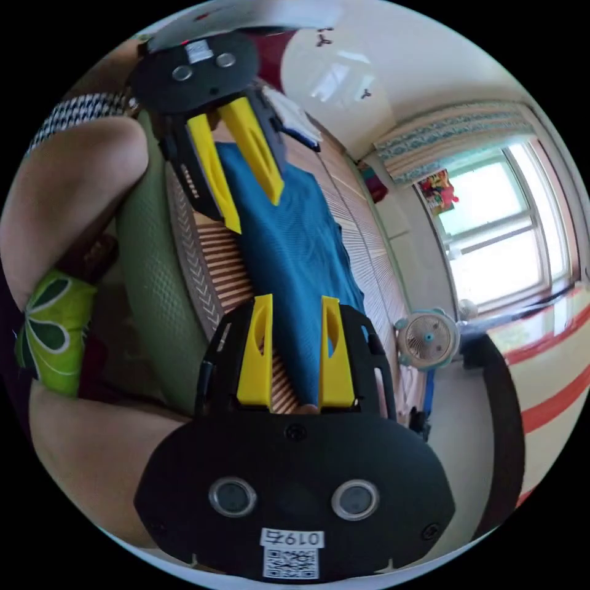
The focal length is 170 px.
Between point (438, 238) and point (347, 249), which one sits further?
point (438, 238)

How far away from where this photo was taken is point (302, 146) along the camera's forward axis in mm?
747

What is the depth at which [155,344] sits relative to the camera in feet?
0.702

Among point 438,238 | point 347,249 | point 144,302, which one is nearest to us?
point 144,302

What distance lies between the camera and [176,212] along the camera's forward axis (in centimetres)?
24.3

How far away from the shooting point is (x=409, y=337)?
963 mm

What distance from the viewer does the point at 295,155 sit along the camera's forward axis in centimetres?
62.6

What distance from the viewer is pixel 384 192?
1.801 m

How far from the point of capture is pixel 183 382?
219mm

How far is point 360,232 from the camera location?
935mm

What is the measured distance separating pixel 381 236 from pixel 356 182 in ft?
2.024

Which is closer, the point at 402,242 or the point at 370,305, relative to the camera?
the point at 370,305

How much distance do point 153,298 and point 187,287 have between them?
62 millimetres

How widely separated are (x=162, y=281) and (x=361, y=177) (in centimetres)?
246.1

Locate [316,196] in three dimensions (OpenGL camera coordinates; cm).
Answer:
(6.9, 36.2, -55.3)

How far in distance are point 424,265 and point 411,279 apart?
257 millimetres

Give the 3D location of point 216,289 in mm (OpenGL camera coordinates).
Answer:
(-135, 14, -269)

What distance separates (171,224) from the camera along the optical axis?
0.779 ft

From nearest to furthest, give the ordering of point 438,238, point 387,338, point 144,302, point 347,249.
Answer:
point 144,302 < point 347,249 < point 387,338 < point 438,238

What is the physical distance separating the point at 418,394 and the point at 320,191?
1878 millimetres

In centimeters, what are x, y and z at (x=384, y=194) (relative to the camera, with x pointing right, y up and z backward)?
(112.0, 132.1, -181.3)

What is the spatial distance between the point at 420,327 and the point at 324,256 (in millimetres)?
897

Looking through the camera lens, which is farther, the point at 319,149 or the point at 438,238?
the point at 438,238
